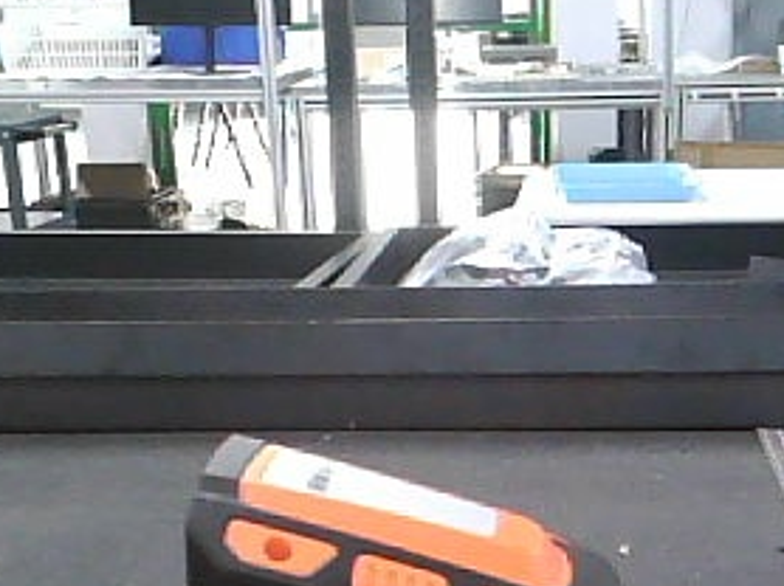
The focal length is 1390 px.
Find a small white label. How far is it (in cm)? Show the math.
Location: (291, 471)
Opposite edges: (269, 464), (497, 520)
Size in the image = sqrt((497 - 269)**2 + (520 - 464)**2) = 235 px
Physical size ~ 5.4 cm
Depth = focal length * physical size / size in the image = 1390 * 5.4 / 235 = 31.9 cm
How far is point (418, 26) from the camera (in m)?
1.887
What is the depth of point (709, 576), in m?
0.701
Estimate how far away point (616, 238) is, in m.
1.710
